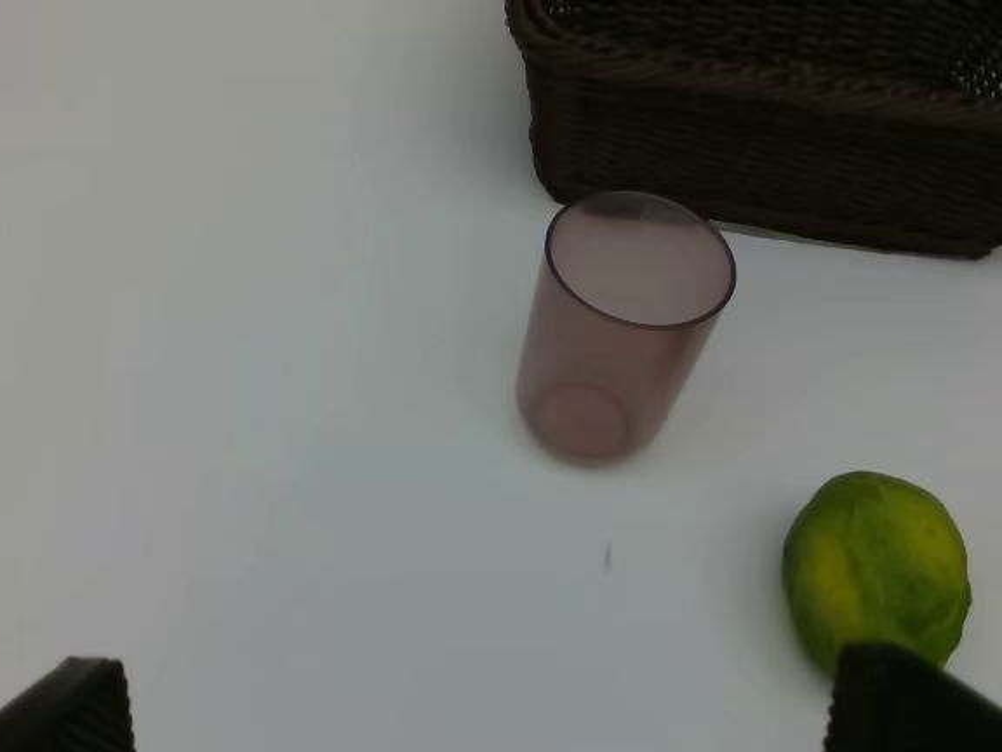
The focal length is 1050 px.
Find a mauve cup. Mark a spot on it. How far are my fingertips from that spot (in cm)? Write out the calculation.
Where the fingertips would meet: at (484, 682), depth ≈ 12.4 cm
Mauve cup: at (637, 279), depth ≈ 40.5 cm
Forward = object depth - fingertip depth = 40.5 - 12.4 = 28.1 cm
Right of the fingertips ≈ 6.7 cm
Down from the fingertips ≈ -8.6 cm
Straight-line distance = √(forward² + right² + down²) = √(28.1² + 6.7² + (-8.6)²) = 30.1 cm
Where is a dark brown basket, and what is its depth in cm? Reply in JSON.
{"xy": [834, 120], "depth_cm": 45.9}
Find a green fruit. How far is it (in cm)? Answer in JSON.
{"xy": [875, 556], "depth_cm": 36.2}
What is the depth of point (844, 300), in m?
0.510
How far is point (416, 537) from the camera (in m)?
0.408
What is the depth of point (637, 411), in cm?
39.9
